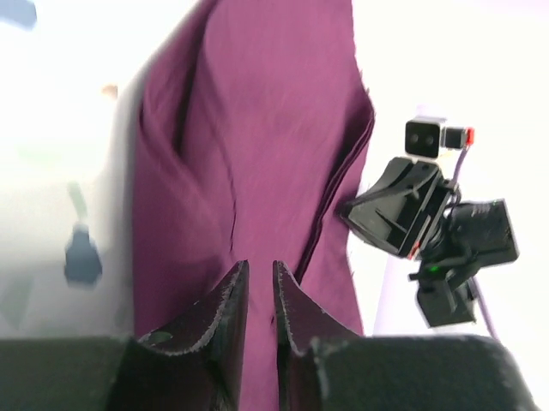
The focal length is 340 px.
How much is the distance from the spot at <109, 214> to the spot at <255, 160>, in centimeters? Best guess: 9.0 centimeters.
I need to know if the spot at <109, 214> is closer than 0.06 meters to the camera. no
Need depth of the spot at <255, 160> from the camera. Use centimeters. It's about 18.5 centimeters away.
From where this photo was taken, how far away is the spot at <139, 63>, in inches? It's 4.4 inches away.
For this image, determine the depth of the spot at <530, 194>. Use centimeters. 73.1 centimeters, roughly.
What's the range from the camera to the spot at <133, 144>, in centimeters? Looks like 11.6 centimeters.
